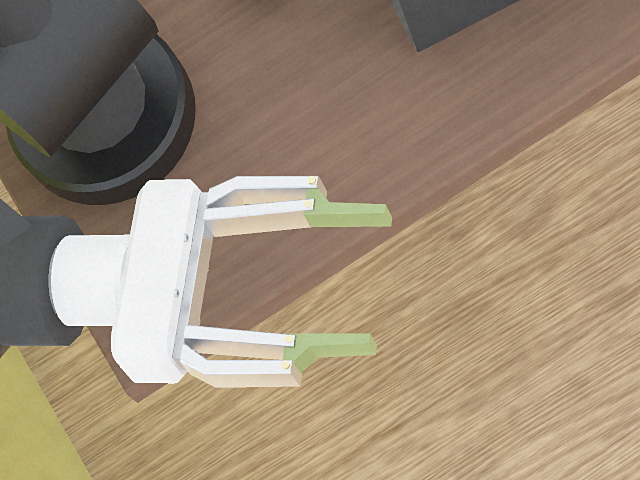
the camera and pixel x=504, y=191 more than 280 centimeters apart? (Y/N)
N.
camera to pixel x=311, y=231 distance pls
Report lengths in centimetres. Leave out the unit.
125
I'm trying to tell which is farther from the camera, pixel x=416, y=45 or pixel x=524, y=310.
pixel x=524, y=310
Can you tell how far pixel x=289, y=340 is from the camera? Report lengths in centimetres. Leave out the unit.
100
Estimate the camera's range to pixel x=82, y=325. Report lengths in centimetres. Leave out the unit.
106
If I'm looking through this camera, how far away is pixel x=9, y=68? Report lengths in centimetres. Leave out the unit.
113
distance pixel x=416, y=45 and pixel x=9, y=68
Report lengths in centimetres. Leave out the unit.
28
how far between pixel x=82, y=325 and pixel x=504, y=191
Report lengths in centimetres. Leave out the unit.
97
